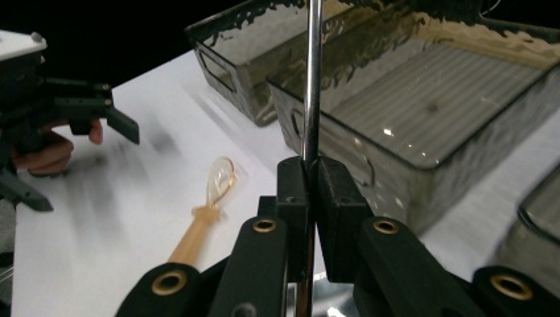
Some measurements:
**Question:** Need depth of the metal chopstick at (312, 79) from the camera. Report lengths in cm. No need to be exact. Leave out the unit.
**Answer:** 9

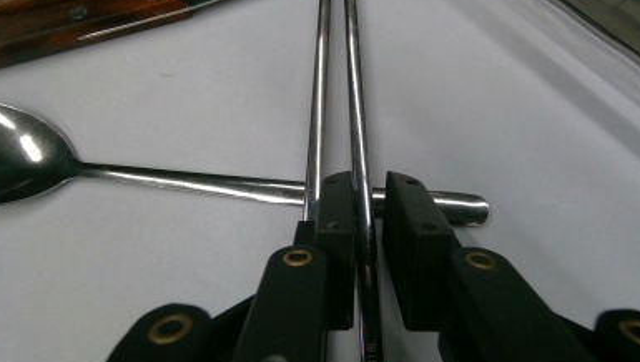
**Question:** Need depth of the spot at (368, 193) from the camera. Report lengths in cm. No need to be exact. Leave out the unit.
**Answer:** 10

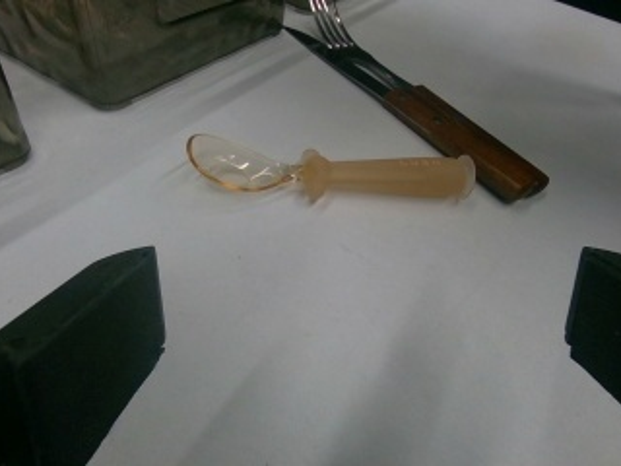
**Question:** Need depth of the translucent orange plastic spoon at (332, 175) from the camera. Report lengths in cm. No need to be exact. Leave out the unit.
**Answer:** 19

